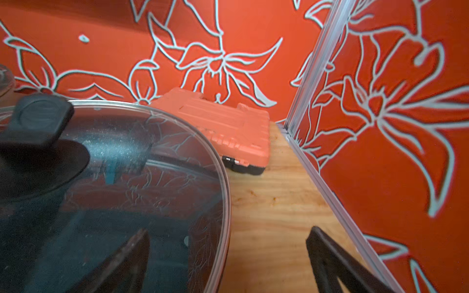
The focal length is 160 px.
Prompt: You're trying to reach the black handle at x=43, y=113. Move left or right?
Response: Left.

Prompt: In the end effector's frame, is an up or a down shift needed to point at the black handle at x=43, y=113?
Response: Up.

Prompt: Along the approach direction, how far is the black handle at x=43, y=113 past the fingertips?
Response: 5.6 centimeters.

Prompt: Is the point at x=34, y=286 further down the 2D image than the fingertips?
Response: Yes.

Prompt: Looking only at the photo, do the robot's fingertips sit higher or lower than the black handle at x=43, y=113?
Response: Lower.

